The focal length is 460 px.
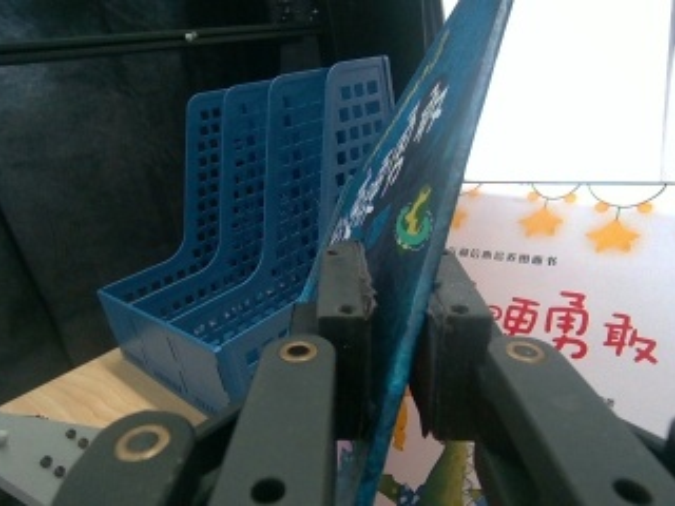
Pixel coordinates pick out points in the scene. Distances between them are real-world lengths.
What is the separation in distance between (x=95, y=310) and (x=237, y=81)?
80.8cm

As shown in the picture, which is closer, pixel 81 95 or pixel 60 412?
pixel 60 412

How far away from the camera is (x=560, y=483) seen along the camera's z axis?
48 mm

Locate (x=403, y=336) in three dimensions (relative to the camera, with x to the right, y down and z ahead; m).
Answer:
(0.012, 0.015, 0.080)

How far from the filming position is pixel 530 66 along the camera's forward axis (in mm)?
1522

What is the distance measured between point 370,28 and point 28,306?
1.26 m

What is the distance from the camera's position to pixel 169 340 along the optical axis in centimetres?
40.8

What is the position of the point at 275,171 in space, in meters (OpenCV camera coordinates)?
(-0.064, -0.083, 0.472)

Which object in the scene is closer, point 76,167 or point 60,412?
point 60,412

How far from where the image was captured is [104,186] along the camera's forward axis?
121.1 centimetres

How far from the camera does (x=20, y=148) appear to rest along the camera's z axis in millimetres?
1077

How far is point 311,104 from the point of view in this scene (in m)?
0.49

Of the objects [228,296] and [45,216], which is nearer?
[228,296]

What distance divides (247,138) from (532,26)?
1.34m

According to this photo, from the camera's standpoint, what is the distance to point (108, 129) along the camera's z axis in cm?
120.5

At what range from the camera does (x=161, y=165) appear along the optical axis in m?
1.31

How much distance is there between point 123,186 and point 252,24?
2.247ft
